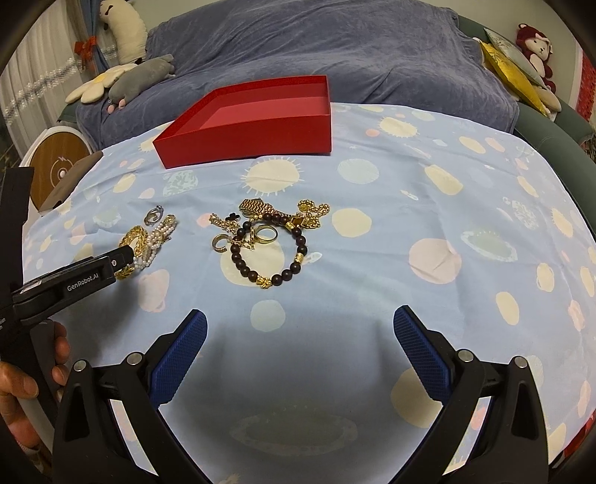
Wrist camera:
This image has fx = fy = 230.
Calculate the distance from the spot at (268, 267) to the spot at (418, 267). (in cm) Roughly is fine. 12
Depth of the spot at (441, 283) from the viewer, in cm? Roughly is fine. 15
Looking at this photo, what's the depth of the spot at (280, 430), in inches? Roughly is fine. 4
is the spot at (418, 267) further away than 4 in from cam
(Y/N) Y
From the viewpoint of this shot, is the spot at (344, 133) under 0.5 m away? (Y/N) Y
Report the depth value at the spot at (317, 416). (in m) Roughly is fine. 0.11
